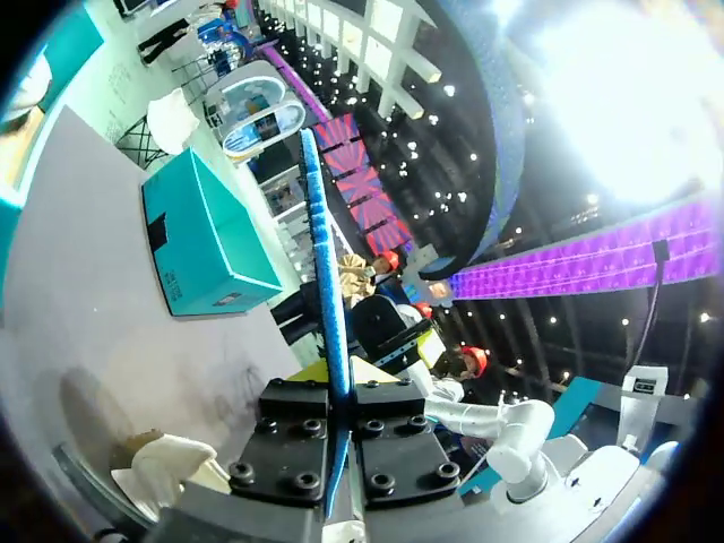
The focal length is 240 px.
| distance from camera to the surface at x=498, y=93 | 262.7cm |
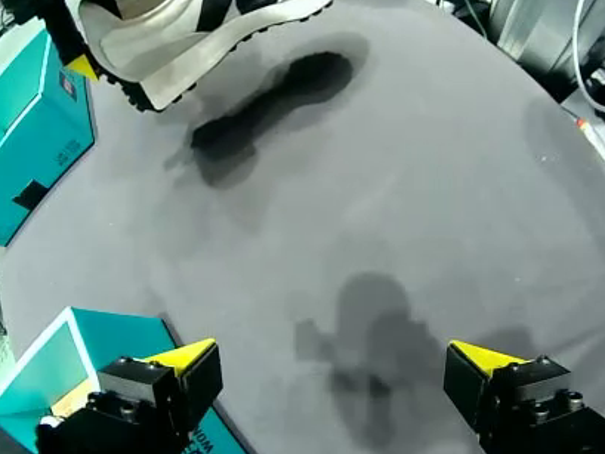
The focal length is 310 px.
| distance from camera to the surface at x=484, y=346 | 26.8cm |
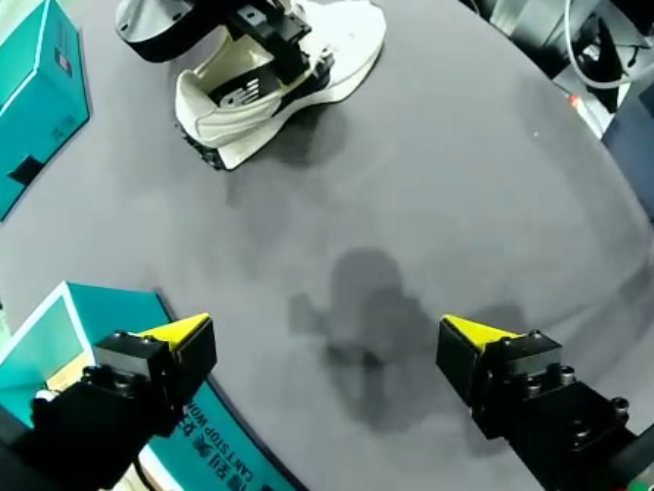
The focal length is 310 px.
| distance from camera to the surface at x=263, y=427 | 28.9cm |
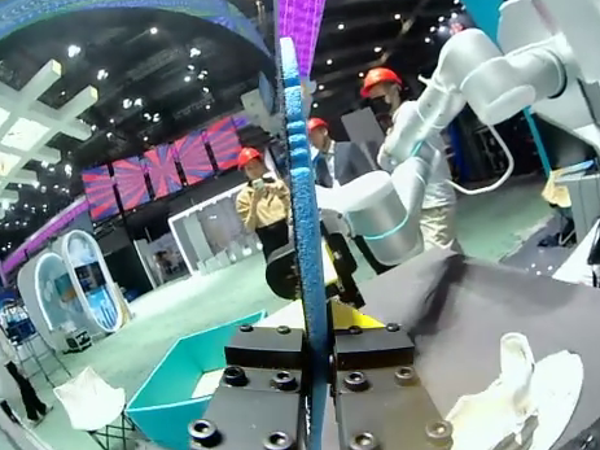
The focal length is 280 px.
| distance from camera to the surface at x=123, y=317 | 521.6cm |
